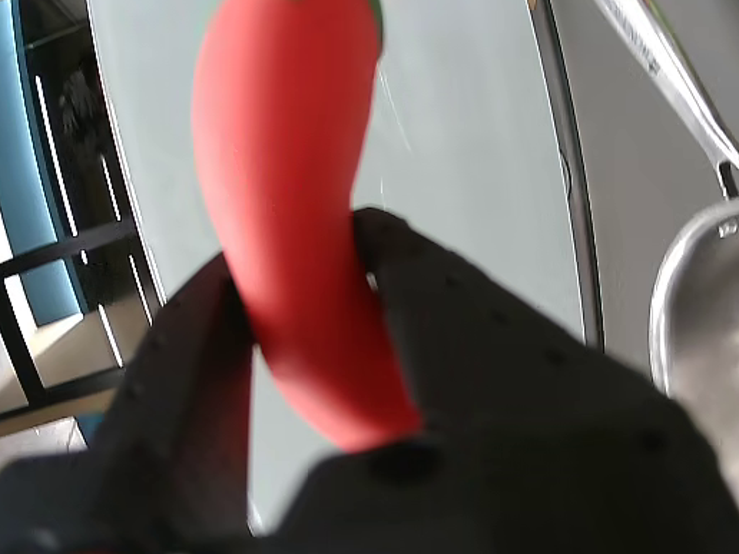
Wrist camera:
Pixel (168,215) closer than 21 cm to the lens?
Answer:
nope
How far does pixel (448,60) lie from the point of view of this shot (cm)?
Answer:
approx. 49.1 cm
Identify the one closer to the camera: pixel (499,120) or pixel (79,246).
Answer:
pixel (499,120)
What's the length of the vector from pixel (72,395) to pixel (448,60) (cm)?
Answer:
approx. 319.7 cm
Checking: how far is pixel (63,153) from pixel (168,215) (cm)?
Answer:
approx. 309.8 cm
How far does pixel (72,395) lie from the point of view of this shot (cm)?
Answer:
approx. 305.5 cm
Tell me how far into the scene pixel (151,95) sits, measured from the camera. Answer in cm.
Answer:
approx. 43.4 cm
